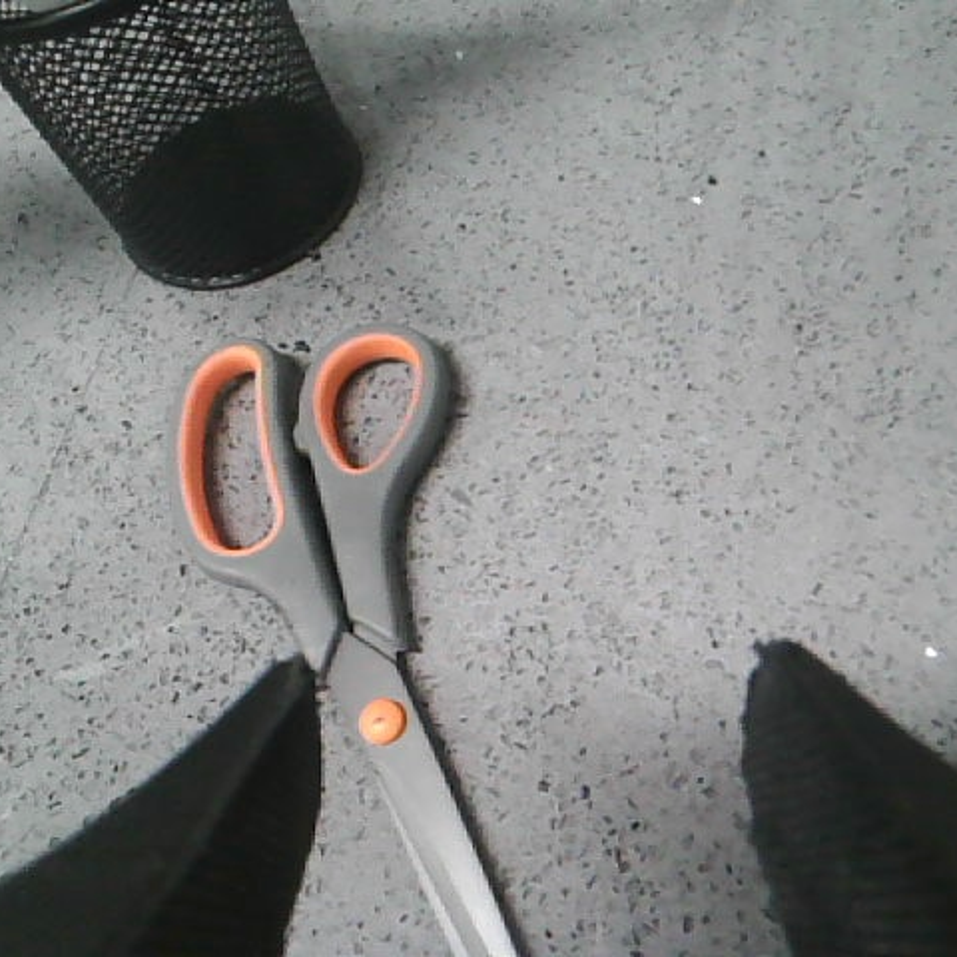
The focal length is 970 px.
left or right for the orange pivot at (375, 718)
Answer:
left
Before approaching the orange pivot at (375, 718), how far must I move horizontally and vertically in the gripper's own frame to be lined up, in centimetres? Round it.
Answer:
left: 4 centimetres; down: 6 centimetres
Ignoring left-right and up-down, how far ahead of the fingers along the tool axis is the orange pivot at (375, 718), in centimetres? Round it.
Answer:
9 centimetres
